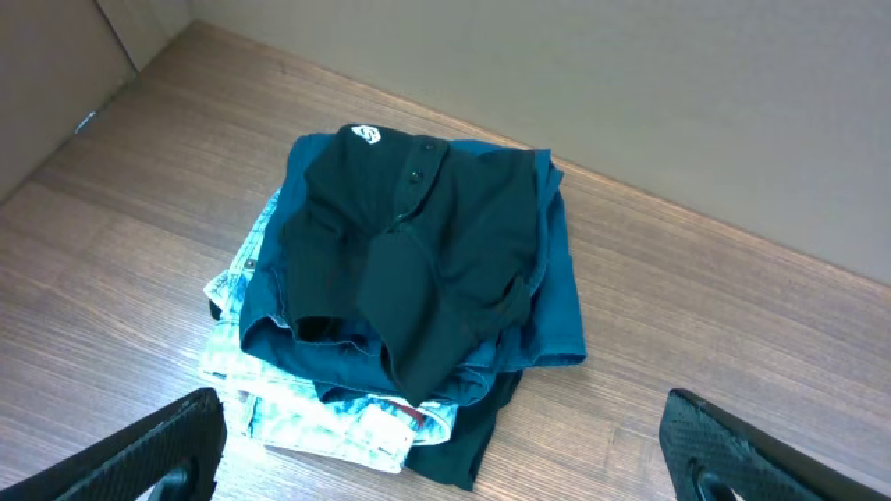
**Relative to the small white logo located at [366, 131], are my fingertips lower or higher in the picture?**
lower

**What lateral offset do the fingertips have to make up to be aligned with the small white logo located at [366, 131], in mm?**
67 millimeters left

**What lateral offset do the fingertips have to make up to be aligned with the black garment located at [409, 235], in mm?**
25 millimeters left

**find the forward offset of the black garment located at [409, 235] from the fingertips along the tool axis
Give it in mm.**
213 millimeters

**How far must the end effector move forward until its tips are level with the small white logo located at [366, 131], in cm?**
31.4 centimeters

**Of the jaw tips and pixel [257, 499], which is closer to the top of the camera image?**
the jaw tips

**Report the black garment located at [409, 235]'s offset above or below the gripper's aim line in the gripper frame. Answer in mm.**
55 millimeters down

